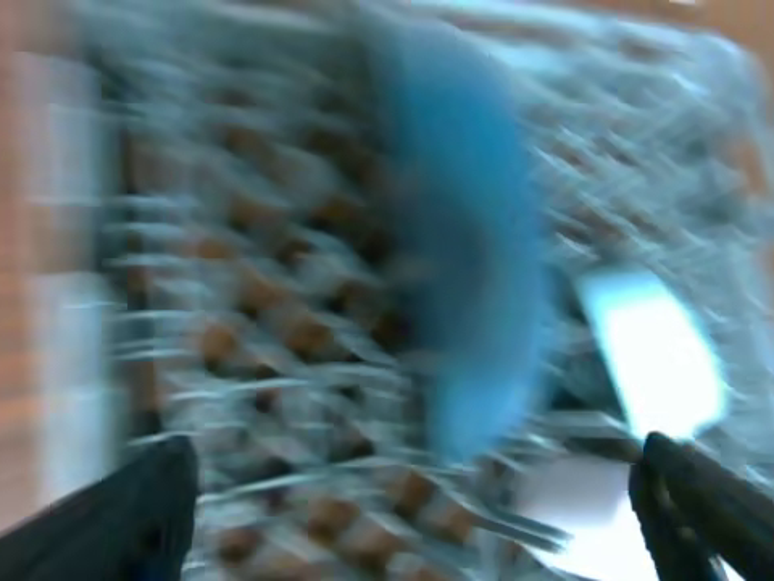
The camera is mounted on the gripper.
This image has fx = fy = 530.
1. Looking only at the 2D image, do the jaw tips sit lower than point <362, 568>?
No.
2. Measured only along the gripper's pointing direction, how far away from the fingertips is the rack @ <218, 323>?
Around 19.9 cm forward.
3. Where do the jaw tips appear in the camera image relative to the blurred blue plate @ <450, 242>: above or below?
In the camera image, the jaw tips are below the blurred blue plate @ <450, 242>.
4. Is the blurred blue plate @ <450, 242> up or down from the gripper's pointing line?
Shift down.
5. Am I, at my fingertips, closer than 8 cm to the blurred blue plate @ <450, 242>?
no
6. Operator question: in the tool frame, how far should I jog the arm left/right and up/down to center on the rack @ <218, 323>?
Go 11.2 cm left and 7.6 cm down.
